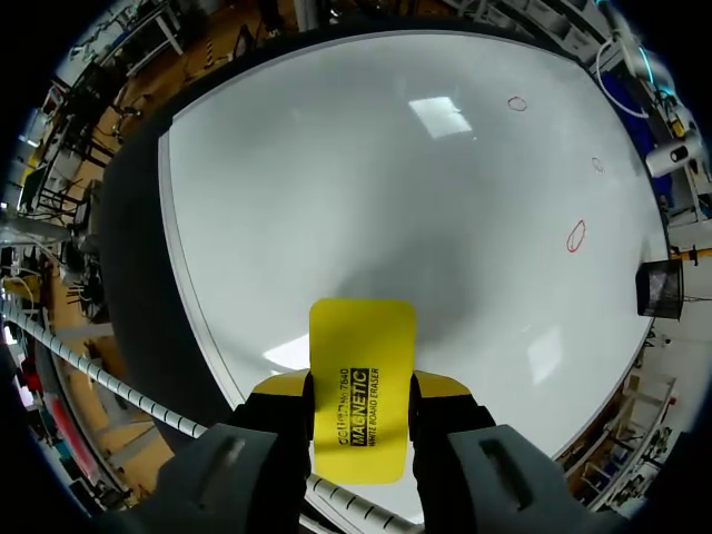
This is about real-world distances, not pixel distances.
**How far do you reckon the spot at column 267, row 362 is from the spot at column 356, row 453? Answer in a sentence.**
Measured point to point, the spot at column 267, row 362 and the spot at column 356, row 453 are 9.4 cm apart.

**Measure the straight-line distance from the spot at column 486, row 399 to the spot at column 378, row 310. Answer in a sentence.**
Going straight from the spot at column 486, row 399 to the spot at column 378, row 310 covers 14.1 cm.

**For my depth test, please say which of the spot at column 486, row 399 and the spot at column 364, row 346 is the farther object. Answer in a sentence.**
Of the spot at column 486, row 399 and the spot at column 364, row 346, the one farther from the camera is the spot at column 486, row 399.

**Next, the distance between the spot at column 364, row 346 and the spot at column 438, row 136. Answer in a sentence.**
The distance from the spot at column 364, row 346 to the spot at column 438, row 136 is 17.0 cm.

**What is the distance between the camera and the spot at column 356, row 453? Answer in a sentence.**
The spot at column 356, row 453 sits 8.5 cm from the camera.

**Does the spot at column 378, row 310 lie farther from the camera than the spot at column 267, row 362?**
Nope.

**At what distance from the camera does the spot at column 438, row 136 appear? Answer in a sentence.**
The spot at column 438, row 136 has a depth from the camera of 16.2 cm.

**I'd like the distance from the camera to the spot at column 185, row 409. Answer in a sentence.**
The spot at column 185, row 409 is at a depth of 14.3 cm.

